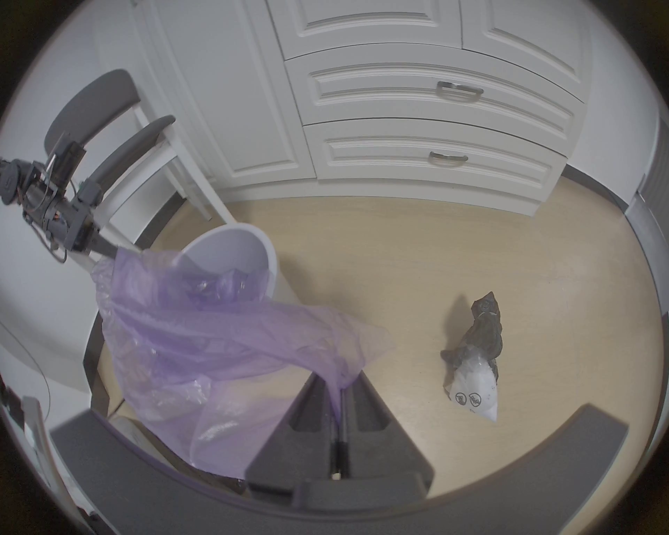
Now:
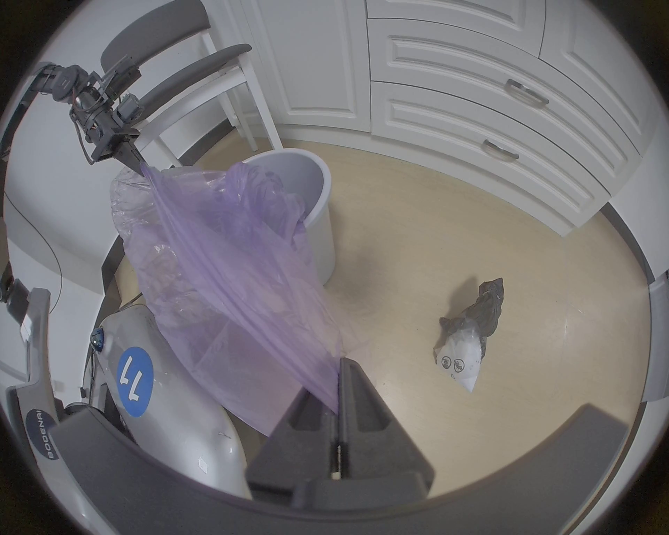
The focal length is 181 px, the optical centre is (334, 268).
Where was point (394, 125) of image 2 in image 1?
[337, 164]
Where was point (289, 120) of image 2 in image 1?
[235, 183]
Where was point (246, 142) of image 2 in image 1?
[198, 212]
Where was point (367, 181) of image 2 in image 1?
[325, 228]
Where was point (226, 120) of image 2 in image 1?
[176, 193]
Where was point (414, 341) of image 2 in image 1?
[420, 386]
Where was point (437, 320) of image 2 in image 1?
[438, 355]
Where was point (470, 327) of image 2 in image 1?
[475, 354]
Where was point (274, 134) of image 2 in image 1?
[219, 204]
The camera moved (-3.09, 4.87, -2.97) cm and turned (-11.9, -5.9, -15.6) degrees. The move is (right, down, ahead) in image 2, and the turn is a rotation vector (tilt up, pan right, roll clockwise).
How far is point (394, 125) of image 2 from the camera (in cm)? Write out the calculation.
Match in image 1: (337, 164)
Lens distortion: too large to triangulate
Depth by eye ≈ 45.4 cm
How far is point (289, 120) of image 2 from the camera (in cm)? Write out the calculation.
Match in image 1: (235, 183)
Lens distortion: too large to triangulate
Depth by eye ≈ 60.4 cm
